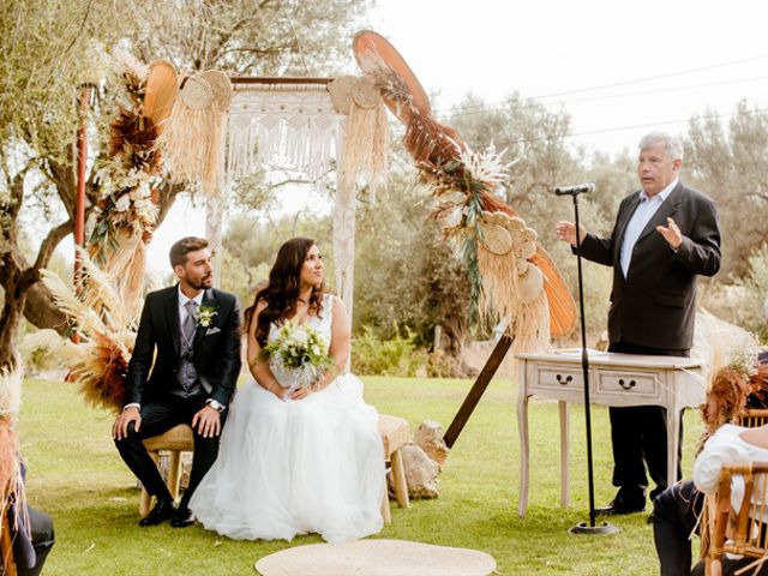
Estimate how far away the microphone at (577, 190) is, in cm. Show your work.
Edges: (554, 193), (595, 187)
Physical size across the view ≈ 20.9 cm
Size in pixels = √((595 - 554)² + (193 - 187)²) = 41 px
Focal length ≈ 940 px
Depth = focal length · physical size / size in pixels = 940 · 20.9 / 41 = 479.2 cm
